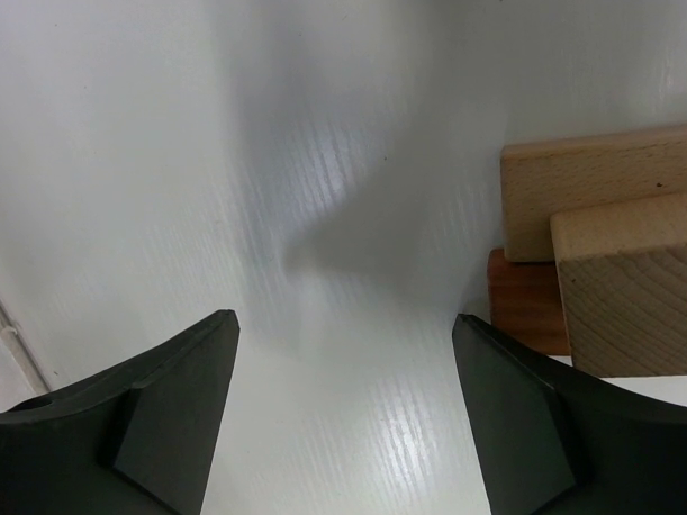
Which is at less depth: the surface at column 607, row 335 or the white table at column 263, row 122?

The surface at column 607, row 335 is nearer.

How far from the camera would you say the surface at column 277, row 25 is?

131 mm, roughly.

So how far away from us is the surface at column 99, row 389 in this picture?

Estimated at 83 mm.

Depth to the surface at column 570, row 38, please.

The surface at column 570, row 38 sits about 108 mm away.

